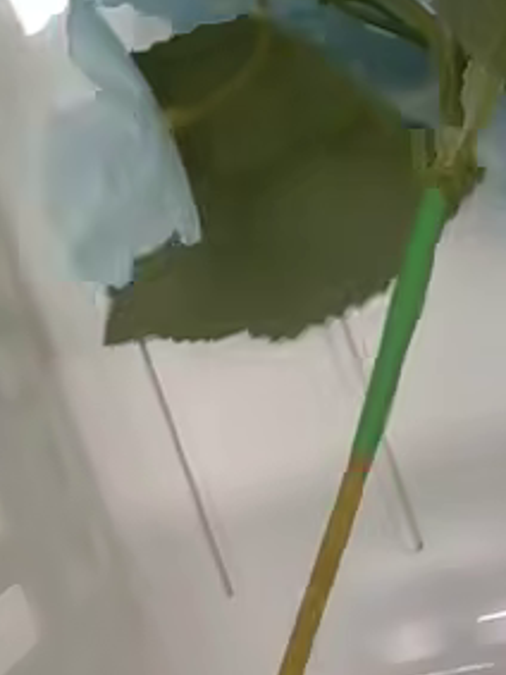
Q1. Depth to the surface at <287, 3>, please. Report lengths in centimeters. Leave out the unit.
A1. 22.1

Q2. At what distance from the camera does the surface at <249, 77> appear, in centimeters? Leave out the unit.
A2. 22.9

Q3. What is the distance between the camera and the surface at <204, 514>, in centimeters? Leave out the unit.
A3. 25.5

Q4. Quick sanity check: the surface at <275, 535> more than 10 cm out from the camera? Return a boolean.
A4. true

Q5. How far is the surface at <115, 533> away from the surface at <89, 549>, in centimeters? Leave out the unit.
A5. 1.0

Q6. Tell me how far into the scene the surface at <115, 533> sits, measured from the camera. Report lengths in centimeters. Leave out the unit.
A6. 25.7

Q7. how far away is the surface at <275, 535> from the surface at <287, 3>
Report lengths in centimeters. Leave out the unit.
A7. 13.6

